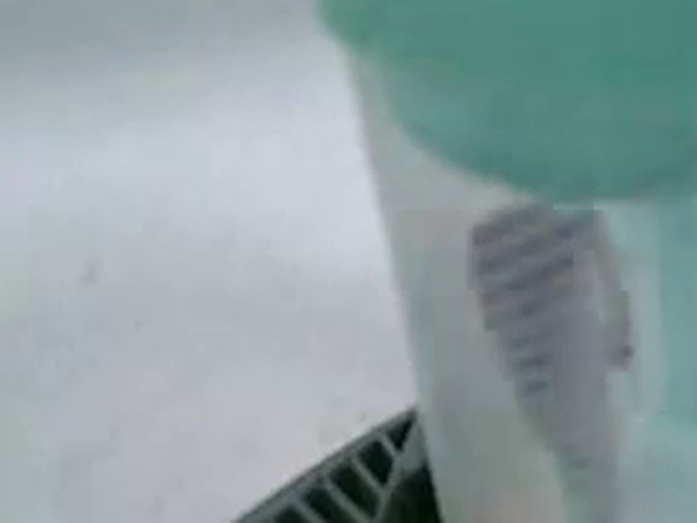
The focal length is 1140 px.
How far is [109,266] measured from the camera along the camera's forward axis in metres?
0.362

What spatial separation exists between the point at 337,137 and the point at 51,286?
101mm

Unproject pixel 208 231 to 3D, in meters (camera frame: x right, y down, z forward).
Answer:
(-0.043, -0.010, 0.367)

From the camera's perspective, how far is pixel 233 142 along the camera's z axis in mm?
392

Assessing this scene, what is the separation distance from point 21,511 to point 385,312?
0.354ft

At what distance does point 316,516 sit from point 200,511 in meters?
0.196

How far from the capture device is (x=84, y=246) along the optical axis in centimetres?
36.9

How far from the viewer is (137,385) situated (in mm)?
330

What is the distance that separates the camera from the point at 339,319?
0.337m

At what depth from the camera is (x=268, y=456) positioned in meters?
0.309

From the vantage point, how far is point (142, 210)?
0.376 meters

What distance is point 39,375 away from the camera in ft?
1.108

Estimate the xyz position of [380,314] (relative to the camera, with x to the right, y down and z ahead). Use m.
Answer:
(0.009, 0.016, 0.337)

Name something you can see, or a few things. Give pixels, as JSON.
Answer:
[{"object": "pouch", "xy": [577, 34]}]
